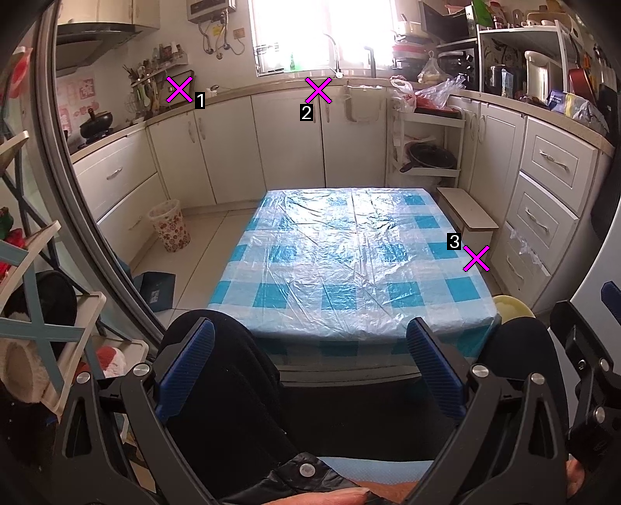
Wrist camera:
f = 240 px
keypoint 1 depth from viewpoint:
1329 millimeters
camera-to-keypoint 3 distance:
872 millimeters
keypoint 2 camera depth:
1051 millimeters
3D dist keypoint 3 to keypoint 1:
2206 millimeters
